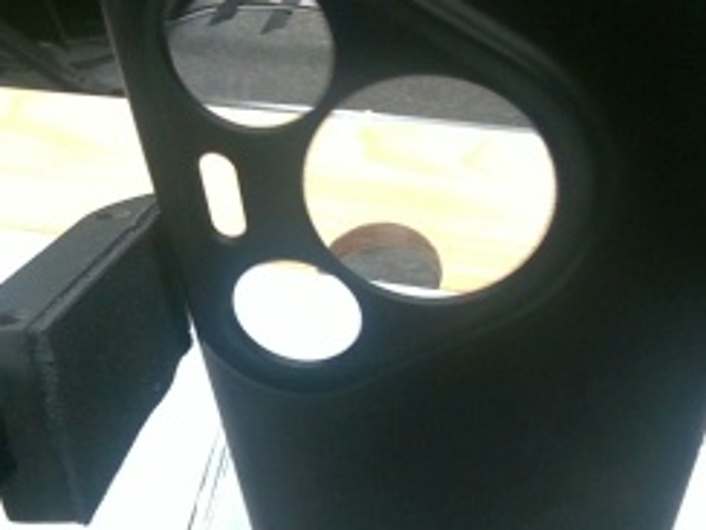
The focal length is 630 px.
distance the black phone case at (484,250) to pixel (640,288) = 0.167 m
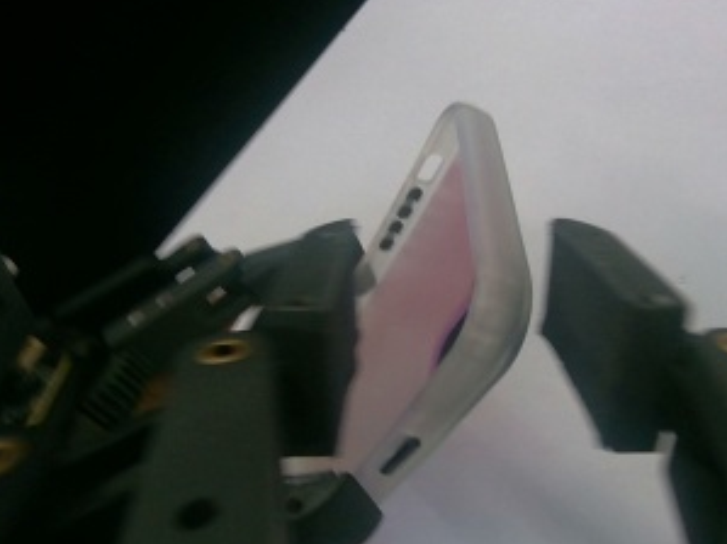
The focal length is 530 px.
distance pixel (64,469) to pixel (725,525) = 0.078 m
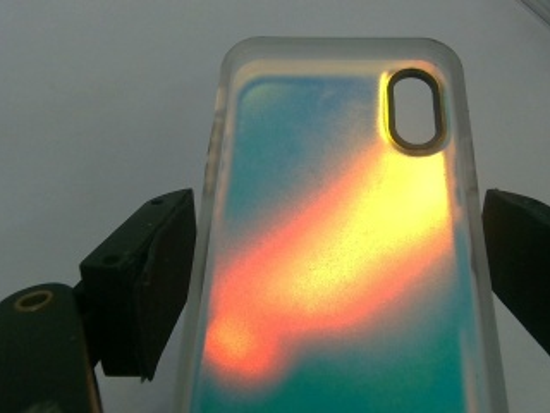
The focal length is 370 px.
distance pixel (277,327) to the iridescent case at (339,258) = 0.021 m
